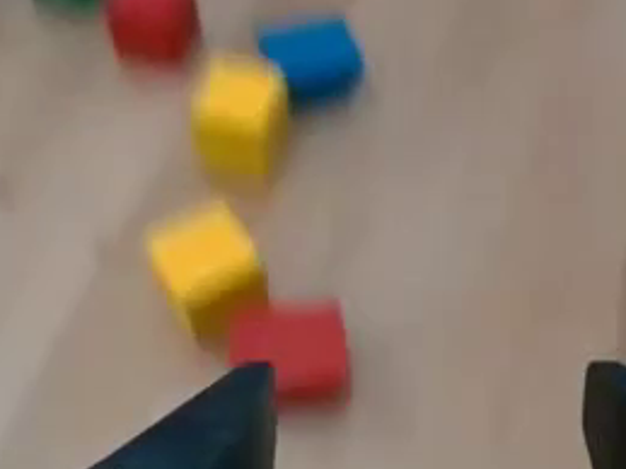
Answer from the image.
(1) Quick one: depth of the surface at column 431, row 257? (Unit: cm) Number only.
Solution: 29.6
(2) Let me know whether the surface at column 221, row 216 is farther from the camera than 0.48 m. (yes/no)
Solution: no
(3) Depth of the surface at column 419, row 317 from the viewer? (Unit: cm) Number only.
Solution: 28.1
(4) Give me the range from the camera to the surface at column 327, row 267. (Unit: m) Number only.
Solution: 0.294
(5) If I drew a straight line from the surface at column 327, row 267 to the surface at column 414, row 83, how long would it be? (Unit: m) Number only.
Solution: 0.103
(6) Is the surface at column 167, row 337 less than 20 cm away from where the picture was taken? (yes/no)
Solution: no
